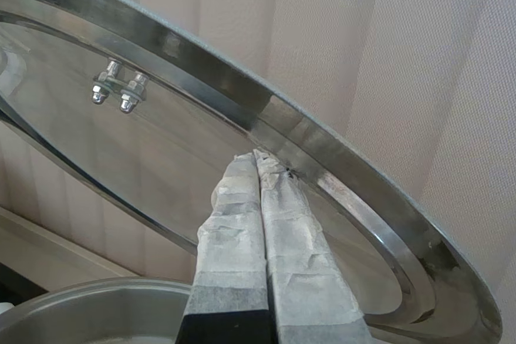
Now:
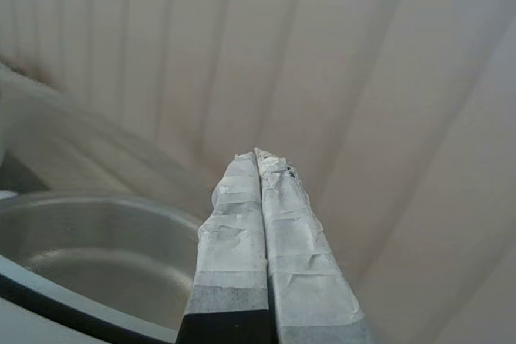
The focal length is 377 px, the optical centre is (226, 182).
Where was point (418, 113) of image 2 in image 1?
[384, 161]
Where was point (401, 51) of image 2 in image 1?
[359, 113]
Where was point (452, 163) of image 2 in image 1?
[423, 199]
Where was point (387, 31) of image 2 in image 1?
[343, 98]
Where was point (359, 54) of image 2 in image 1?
[322, 119]
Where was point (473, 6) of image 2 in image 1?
[410, 71]
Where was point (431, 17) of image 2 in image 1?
[378, 83]
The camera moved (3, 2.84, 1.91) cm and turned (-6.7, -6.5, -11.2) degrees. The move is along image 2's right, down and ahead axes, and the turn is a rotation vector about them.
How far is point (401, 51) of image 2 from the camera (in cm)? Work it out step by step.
Match in image 1: (359, 113)
Lens distortion: small
Corrected for the turn = (359, 113) rotated by (6.7, 6.5, 11.2) degrees = (430, 96)
Parallax in y = 96 − 51 = 45 px
Pixels from centre = 96 − 182 = -86 px
Depth = (focal length × move down − pixels from centre × move ahead) / parallax = (377 × 2.84 − (-86) × 1.91) / 45 = (1070.68 − (-164.26)) / 45 = 1234.94 / 45 = 27.4 cm
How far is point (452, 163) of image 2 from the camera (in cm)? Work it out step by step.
Match in image 1: (423, 199)
Lens distortion: small
Corrected for the turn = (423, 199) rotated by (6.7, 6.5, 11.2) degrees = (476, 200)
Parallax in y = 200 − 163 = 37 px
Pixels from centre = 200 − 182 = 18 px
Depth = (focal length × move down − pixels from centre × move ahead) / parallax = (377 × 2.84 − 18 × 1.91) / 37 = (1070.68 − 34.38) / 37 = 1036.3 / 37 = 28.0 cm
